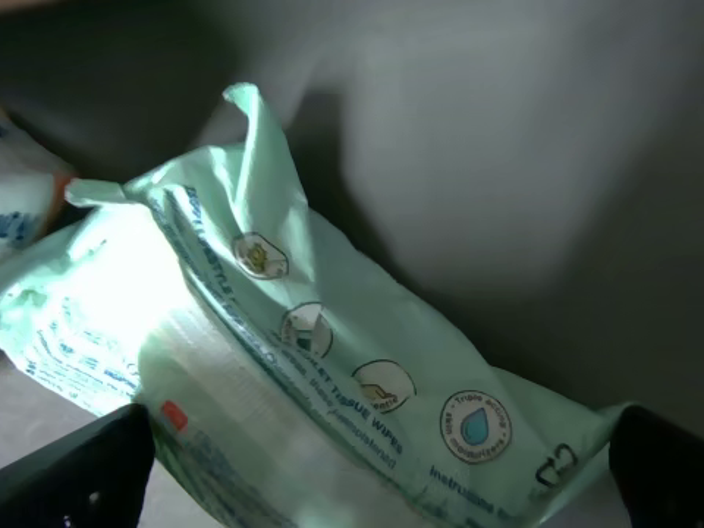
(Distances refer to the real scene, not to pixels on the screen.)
Between pixel <41, 113> and pixel <11, 343>, what's the distance?
52 millimeters
how far apart pixel <459, 497> and pixel <267, 277>
54 millimeters
Checking: how far is pixel <327, 314> from pixel <81, 119>?
73 millimeters
Could you estimate how far pixel <327, 314> is from the camera?
92 millimeters
What depth would a depth sensor at the camera report for pixel <459, 497>?
87 millimeters
Let me know the depth of pixel <81, 119>.
111 millimeters
depth check: pixel <41, 113> beyond pixel <267, 277>? (Y/N)
Y
